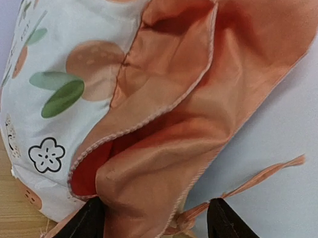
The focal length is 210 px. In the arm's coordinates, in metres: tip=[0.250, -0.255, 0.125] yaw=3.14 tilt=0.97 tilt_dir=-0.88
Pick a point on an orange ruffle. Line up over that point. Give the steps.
Orange ruffle: pixel (170, 143)
Going straight down, the gripper lands at: (157, 211)
Gap right in the picture: about 0.011 m
Gap up in the picture: about 0.033 m
Picture right, in the arm's axes = (cos(yaw), sin(yaw)) = (cos(3.14), sin(3.14)) = (-1.000, 0.002)
Picture up, in the arm's axes = (-sin(yaw), cos(yaw)) = (-0.002, -1.000)
Move = gap right * picture right + gap up * picture up = 0.011 * (-1.000, 0.002) + 0.033 * (-0.002, -1.000) = (-0.011, -0.033) m
Goal = tip + move = (0.250, -0.255) + (-0.011, -0.033) = (0.239, -0.288) m
Length of the move = sqrt((-0.011)^2 + (-0.033)^2) = 0.035 m
Lined up already (within 0.02 m)? 0.035 >= 0.02, so no
